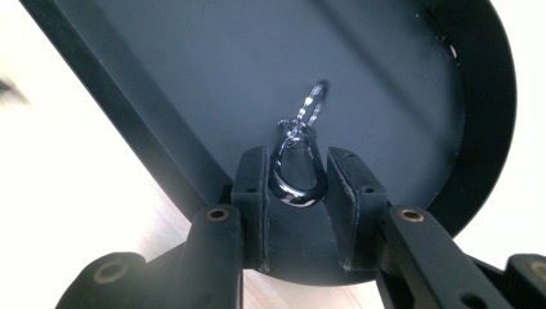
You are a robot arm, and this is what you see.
Work out how far the spot at pixel <327, 146> is from the camera's viewpoint.
Answer:
Its depth is about 14.3 centimetres.
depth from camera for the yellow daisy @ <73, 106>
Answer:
This image doesn't seem to have a yellow daisy in it.
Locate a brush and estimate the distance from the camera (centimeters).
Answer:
I don't see any brush in this image.
Measure the spot at pixel <259, 84> to the spot at pixel <97, 131>, straight line.
Answer:
I get 8.7 centimetres.
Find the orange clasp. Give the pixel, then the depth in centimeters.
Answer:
This image doesn't seem to have an orange clasp in it.
Point to a black oval tray, then give the depth in centimeters.
Answer:
<195, 66>, 14.3 centimetres
